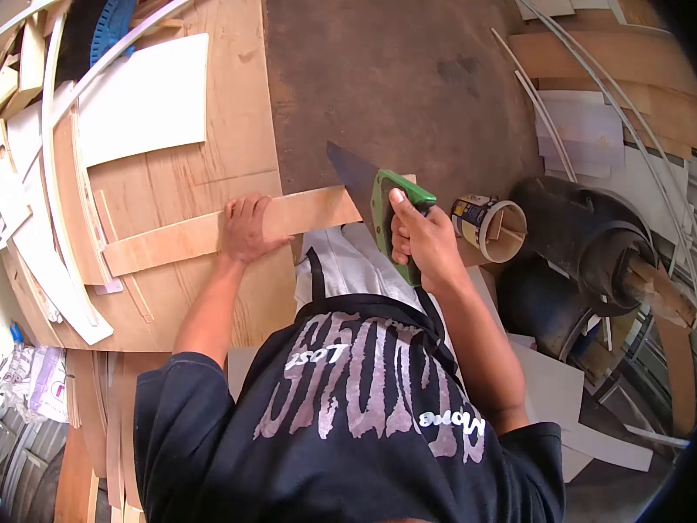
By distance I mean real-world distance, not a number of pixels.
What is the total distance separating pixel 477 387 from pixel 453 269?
179mm

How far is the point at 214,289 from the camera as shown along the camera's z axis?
398 millimetres

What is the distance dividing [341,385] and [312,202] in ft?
1.29

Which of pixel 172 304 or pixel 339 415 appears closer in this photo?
pixel 339 415

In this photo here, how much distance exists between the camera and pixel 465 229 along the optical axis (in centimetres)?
132.9

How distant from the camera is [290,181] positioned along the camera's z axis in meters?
1.26

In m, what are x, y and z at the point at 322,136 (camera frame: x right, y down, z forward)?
(-0.116, -0.591, 1.171)

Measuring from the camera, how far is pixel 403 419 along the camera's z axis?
0.20 m

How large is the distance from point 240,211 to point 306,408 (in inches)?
15.03

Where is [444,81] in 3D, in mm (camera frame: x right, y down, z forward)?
(550, -962, 1143)

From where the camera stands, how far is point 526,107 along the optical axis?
1273mm

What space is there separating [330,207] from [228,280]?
0.835 feet

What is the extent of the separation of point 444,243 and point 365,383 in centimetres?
17.3

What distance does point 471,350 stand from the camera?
1.027ft

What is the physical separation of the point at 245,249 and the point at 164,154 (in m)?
0.28

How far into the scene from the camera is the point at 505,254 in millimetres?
1216

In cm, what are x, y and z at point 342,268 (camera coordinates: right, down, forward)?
(-1.4, 1.6, 60.4)

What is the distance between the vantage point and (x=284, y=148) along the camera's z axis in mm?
1240

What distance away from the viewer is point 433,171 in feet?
4.32
